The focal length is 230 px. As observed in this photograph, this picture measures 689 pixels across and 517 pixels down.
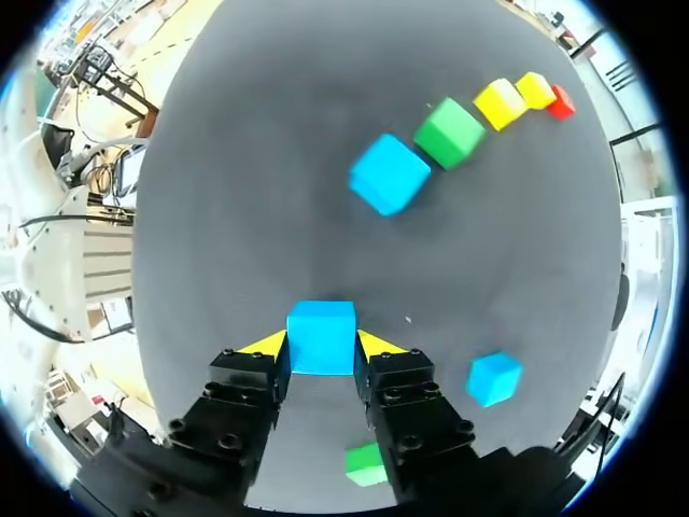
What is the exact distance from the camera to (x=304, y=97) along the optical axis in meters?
0.132

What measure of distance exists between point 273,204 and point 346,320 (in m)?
0.082

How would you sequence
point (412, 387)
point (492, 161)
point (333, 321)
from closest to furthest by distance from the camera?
1. point (412, 387)
2. point (333, 321)
3. point (492, 161)

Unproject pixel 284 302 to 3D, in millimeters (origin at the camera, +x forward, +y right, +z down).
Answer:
(135, -27, 31)

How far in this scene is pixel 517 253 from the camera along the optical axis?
128 mm

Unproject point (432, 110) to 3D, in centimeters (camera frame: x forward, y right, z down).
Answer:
(12.8, 7.3, -10.1)

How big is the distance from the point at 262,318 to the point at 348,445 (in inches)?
5.18

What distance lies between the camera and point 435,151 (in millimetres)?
121

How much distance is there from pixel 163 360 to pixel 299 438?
0.440 ft

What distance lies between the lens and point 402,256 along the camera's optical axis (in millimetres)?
132

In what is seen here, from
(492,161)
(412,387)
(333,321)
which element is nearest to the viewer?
(412,387)

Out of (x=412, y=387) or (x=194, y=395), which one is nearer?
(x=412, y=387)

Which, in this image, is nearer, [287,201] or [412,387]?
[412,387]

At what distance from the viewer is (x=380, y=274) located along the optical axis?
0.133m

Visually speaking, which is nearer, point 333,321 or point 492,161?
point 333,321

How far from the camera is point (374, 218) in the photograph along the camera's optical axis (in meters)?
0.132

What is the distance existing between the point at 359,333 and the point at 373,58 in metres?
0.193

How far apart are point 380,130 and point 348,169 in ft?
0.118

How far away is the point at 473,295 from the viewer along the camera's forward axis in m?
0.130

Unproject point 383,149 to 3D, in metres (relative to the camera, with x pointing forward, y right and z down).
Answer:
(0.101, 0.027, -0.050)

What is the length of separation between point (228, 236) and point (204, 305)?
5.2cm

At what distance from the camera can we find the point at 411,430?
0.047m

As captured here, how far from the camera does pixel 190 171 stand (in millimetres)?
137
